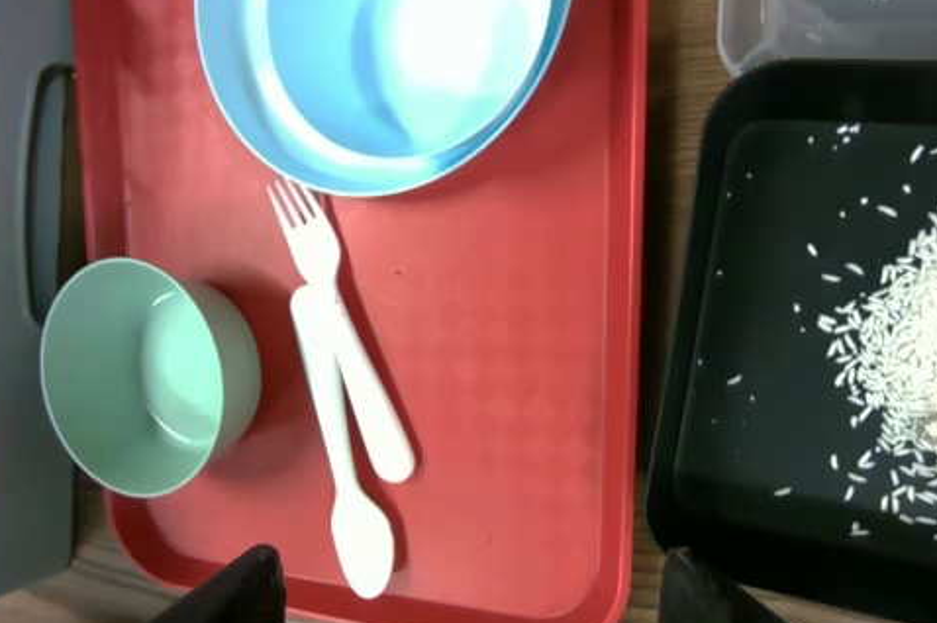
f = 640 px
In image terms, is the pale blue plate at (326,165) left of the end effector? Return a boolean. true
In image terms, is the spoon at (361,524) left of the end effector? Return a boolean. true
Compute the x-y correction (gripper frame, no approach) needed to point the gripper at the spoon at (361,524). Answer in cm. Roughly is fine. In gripper coordinates, pointing the fingers straight at the spoon at (361,524) calls for a shift of 6 cm left and 14 cm down.
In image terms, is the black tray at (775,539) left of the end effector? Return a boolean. false
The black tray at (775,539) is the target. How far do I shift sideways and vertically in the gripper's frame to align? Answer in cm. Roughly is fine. The gripper should go 13 cm right and 11 cm down.
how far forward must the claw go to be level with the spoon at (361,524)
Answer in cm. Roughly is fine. Roughly 18 cm ahead of the tips.
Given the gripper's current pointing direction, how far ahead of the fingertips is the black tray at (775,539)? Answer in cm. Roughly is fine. Still 13 cm.
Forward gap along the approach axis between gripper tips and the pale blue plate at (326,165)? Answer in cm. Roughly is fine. About 24 cm.
